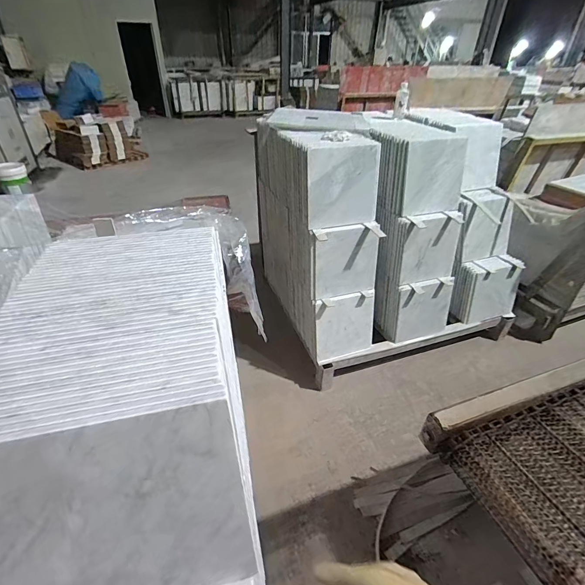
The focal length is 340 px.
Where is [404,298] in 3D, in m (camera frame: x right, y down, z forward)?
(0.532, 0.031, 1.627)

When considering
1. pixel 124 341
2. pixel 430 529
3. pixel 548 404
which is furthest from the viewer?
pixel 430 529

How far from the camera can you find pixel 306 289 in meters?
1.53

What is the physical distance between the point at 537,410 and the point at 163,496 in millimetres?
787

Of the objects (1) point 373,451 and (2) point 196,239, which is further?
(1) point 373,451

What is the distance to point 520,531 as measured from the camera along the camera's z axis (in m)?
0.58

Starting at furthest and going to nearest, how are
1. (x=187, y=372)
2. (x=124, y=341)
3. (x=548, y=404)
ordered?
(x=548, y=404) → (x=124, y=341) → (x=187, y=372)

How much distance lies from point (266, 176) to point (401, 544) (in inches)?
66.36

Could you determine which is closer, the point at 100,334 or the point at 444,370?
the point at 100,334

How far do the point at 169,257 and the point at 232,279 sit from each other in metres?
0.51

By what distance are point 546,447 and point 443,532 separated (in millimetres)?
700

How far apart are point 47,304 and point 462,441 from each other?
783 mm

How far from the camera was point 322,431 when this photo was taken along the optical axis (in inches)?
56.98

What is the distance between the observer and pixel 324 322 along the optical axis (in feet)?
4.97

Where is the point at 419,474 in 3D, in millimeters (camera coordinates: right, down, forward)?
(478, 687, 1251)

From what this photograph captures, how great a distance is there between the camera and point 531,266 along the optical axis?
189.2 centimetres

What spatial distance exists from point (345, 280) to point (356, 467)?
0.78m

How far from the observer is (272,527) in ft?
3.80

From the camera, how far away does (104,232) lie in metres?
0.67

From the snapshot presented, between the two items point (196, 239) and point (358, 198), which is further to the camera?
point (358, 198)

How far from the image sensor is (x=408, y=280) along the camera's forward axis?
1606mm

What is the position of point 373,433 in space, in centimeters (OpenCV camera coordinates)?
(35.8, 63.2, 148.5)

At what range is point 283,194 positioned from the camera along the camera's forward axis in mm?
1613
